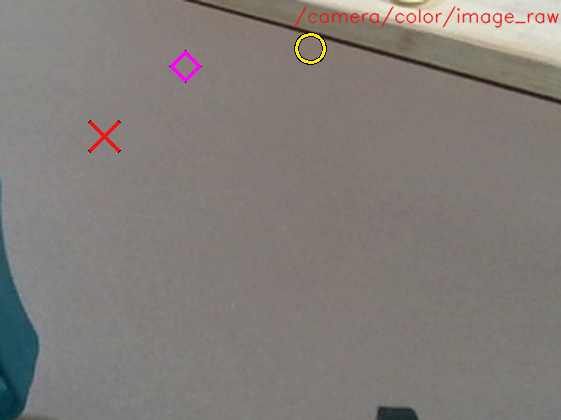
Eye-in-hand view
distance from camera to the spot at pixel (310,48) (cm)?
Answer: 33.6
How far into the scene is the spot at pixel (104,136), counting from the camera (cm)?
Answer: 27.9
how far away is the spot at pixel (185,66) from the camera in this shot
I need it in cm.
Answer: 32.2
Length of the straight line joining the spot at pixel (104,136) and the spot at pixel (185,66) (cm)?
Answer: 6.2
